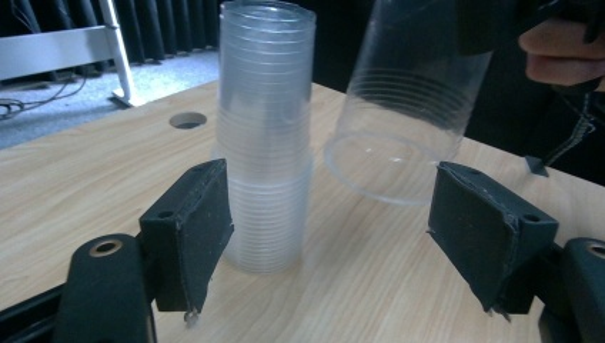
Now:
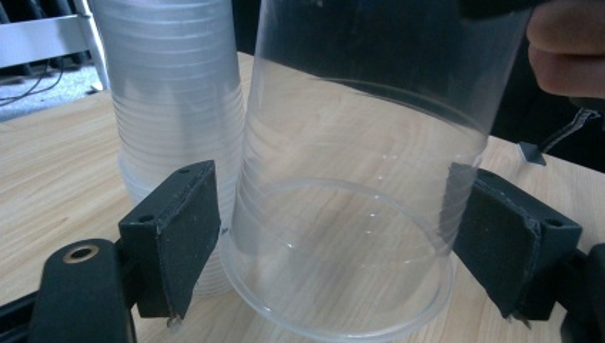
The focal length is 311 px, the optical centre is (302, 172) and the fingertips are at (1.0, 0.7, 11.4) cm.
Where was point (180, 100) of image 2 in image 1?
[268, 109]
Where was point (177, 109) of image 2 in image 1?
[265, 118]
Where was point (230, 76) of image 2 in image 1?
[305, 92]
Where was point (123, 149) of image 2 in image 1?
[217, 149]
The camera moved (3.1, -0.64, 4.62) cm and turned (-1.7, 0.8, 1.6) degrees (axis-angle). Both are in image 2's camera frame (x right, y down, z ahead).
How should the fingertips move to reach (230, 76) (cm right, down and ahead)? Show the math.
Same point in image 1: (305, 92)
Lens distortion: small
Corrected for the turn = (305, 92) rotated by (1.7, -0.8, -1.6) degrees = (298, 82)
Parallax in x = 298 − 230 = 68 px
Pixels from centre = 298 − 302 = -4 px
Depth = (focal length × move right − pixels from centre × move ahead) ÷ parallax = (311 × 3.1 − (-4) × 4.62) ÷ 68 = (964.1 − (-18.48)) ÷ 68 = 982.58 ÷ 68 = 14.4 cm
Right of the camera = (x − centre x) × depth ÷ focal length = (230 − 302) × 14.4 ÷ 311 = -3.3 cm
Down from the camera = (y − centre y) × depth ÷ focal length = (76 − 172) × 14.4 ÷ 311 = -4.4 cm
From the fingertips = (right, down, depth) − fingertips = (-3.3, -4.4, 14.4) − (1.0, 0.7, 11.4) = (-4.3, -5.1, 3.0) cm
Is that point where the fingertips would close? no
